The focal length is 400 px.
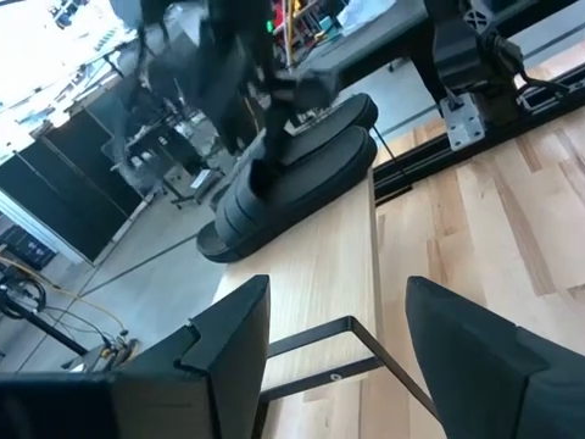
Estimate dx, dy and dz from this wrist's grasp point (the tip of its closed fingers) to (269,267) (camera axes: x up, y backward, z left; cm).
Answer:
(-2.9, -29.4, 3.6)

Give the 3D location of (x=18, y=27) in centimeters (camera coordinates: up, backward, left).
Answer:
(207.2, -432.2, 295.2)

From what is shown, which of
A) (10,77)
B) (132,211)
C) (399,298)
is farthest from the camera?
(132,211)

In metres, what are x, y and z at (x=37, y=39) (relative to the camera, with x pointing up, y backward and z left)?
(2.006, -4.460, 2.848)

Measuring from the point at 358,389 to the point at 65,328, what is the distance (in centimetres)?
397.2

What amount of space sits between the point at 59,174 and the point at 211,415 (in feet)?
18.806

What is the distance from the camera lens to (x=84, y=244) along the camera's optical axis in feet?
16.884

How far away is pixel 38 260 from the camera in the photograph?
199.93 inches

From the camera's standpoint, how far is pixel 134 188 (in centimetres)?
540.2

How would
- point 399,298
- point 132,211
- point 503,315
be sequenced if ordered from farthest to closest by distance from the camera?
point 132,211 → point 399,298 → point 503,315

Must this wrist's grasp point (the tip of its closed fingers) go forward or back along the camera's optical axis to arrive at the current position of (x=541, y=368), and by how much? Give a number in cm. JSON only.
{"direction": "back", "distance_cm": 5.1}

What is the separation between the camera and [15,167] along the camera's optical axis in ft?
15.523

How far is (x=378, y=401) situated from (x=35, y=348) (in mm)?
4599

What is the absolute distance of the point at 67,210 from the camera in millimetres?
5044

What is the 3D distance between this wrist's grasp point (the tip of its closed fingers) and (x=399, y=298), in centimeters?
38.8

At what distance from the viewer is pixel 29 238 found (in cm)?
497.8

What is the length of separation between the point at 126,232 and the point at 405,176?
17.808 feet

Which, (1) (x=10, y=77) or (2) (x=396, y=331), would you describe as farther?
(1) (x=10, y=77)

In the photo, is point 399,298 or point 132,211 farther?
point 132,211

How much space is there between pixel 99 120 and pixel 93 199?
1.030 metres

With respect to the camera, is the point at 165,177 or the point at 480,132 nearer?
the point at 480,132

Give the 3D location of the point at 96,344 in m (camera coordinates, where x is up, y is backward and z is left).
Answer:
(-0.963, -3.056, 1.506)

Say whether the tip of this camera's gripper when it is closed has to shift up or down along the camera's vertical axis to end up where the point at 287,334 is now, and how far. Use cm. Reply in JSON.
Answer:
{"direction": "down", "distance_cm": 7.0}

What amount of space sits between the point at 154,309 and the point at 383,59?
110.77 inches

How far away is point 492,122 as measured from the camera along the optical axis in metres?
0.556

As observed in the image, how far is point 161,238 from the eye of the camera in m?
4.346

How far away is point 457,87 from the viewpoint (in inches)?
21.24
